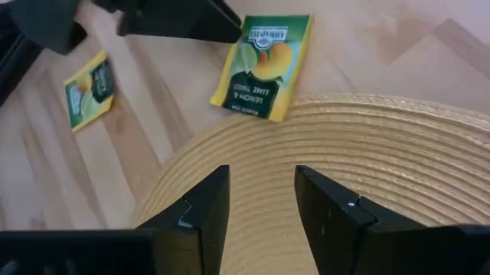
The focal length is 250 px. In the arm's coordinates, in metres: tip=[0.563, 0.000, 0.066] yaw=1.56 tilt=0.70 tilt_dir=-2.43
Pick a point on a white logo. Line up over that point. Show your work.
White logo: at (264, 35)
Where the gripper would land: (305, 177)
Gap right in the image ≈ -0.025 m
Gap up in the image ≈ 0.104 m
Image right, in the arm's axes = (cos(yaw), sin(yaw)) = (cos(1.56), sin(1.56)) = (0.011, 1.000)
Image up, in the arm's axes = (-sin(yaw), cos(yaw)) = (-1.000, 0.011)
Move = gap right × image right + gap up × image up = -0.025 × (0.011, 1.000) + 0.104 × (-1.000, 0.011) = (-0.104, -0.024) m
Goal = tip + move = (0.563, 0.000) + (-0.104, -0.024) = (0.459, -0.024) m
Distance to move = √((-0.104)² + (-0.024)²) = 0.107 m
Lined up before moving (within 0.02 m)? 0.107 ≥ 0.02, so no
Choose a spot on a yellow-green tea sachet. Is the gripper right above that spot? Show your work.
Yellow-green tea sachet: at (89, 86)
Where the gripper would land: (305, 177)
Gap right in the image ≈ -0.227 m
Gap up in the image ≈ 0.095 m
Image right, in the arm's axes = (cos(yaw), sin(yaw)) = (cos(1.56), sin(1.56)) = (0.011, 1.000)
Image up, in the arm's axes = (-sin(yaw), cos(yaw)) = (-1.000, 0.011)
Move = gap right × image right + gap up × image up = -0.227 × (0.011, 1.000) + 0.095 × (-1.000, 0.011) = (-0.097, -0.226) m
Goal = tip + move = (0.563, 0.000) + (-0.097, -0.226) = (0.466, -0.226) m
Distance to move = √((-0.097)² + (-0.226)²) = 0.246 m
Lined up (within 0.02 m)? 0.246 ≥ 0.02, so no
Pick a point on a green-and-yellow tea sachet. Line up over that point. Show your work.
Green-and-yellow tea sachet: at (254, 92)
Where the gripper would land: (305, 177)
Gap right in the image ≈ -0.034 m
Gap up in the image ≈ 0.062 m
Image right, in the arm's axes = (cos(yaw), sin(yaw)) = (cos(1.56), sin(1.56)) = (0.011, 1.000)
Image up, in the arm's axes = (-sin(yaw), cos(yaw)) = (-1.000, 0.011)
Move = gap right × image right + gap up × image up = -0.034 × (0.011, 1.000) + 0.062 × (-1.000, 0.011) = (-0.062, -0.033) m
Goal = tip + move = (0.563, 0.000) + (-0.062, -0.033) = (0.501, -0.033) m
Distance to move = √((-0.062)² + (-0.033)²) = 0.070 m
Lined up before moving (within 0.02 m)? 0.070 ≥ 0.02, so no
